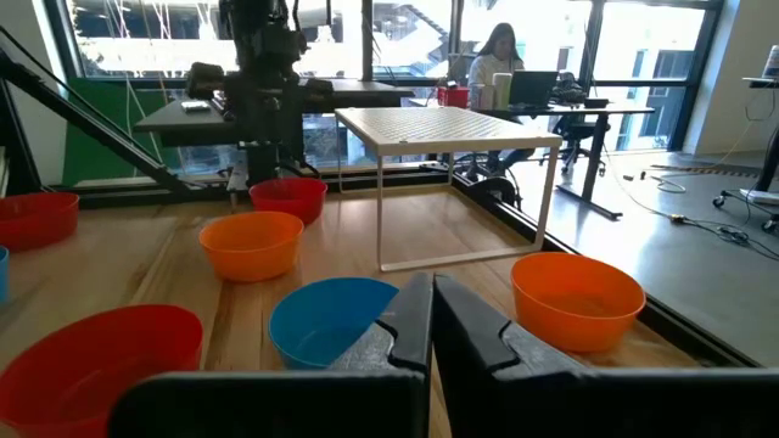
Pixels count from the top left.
Is the blue bowl at 325,314 still farther away than 90 mm along the line the tool tip is pointing? Return JSON.
Answer:
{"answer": true}
Is the orange bowl at 579,299 still farther away than 100 mm along the line the tool tip is pointing? Return JSON.
Answer:
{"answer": true}
Is the small red round plastic bowl at 68,377 still farther away than 70 mm along the line the tool tip is pointing? Return JSON.
Answer:
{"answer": true}
Is the white perforated board at 385,135 still farther away than 770 mm along the line the tool tip is pointing? Return JSON.
Answer:
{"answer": false}
how far should the hand go to the side and up or down to be in front of the small red round plastic bowl at 68,377
In millimeters, please. Roughly is fine. Return JSON. Use signs: + is right and down.
Answer:
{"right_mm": -257, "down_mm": 158}
How far does the white perforated board at 385,135 sit to either side of the jaws (millimeters)? Roughly is fine. Return JSON. Positive means right.
Answer:
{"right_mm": -26}
